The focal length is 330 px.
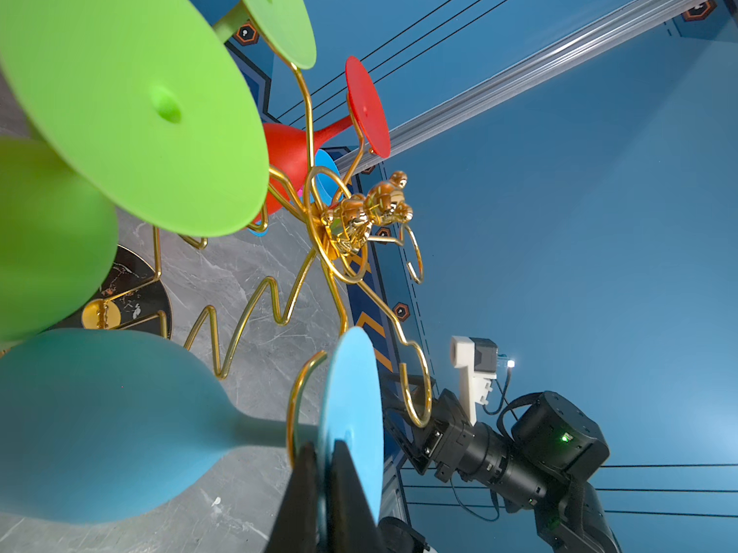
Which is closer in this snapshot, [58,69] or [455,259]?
[58,69]

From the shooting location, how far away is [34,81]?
0.054m

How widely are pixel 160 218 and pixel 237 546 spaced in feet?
1.559

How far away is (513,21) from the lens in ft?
2.155

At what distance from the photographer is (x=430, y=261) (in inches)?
33.40

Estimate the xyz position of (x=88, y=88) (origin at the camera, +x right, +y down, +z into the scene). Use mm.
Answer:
(-61, -39, 64)

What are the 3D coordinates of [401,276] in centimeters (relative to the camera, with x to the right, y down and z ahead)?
(7.7, 0.0, 87.4)

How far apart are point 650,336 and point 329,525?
2.610 ft

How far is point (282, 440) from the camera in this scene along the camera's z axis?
0.099 meters

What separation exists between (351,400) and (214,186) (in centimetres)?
7.9

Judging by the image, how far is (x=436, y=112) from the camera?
0.836 meters

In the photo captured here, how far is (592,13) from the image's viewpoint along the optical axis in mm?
702

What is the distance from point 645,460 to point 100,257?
0.866 m

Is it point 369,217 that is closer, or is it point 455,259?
point 369,217

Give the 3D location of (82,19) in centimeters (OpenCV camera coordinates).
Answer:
(-6.5, -5.4, 6.5)

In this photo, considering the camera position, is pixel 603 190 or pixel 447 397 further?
pixel 603 190

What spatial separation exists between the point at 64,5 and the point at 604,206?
2.760 feet

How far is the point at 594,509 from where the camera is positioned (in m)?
0.392

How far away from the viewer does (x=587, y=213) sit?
28.69 inches

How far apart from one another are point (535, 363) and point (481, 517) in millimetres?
325

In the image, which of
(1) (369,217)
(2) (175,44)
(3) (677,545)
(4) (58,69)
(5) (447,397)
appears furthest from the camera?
(3) (677,545)

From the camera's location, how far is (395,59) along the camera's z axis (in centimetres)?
65.9

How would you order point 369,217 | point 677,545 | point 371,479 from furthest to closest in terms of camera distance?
point 677,545 > point 369,217 > point 371,479
